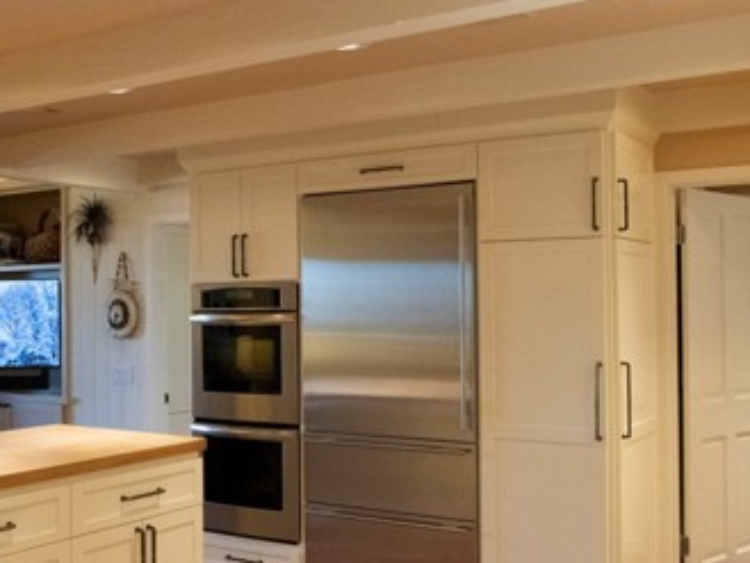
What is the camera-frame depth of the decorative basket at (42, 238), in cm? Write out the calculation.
Edges: (45, 210), (45, 263)
Actual span across the view ≈ 37.5 cm
Span in pixels = 263 - 210 = 53 px
Focal length ≈ 950 px
Distance = focal length × actual span / span in pixels = 950 × 37.5 / 53 = 672.2 cm
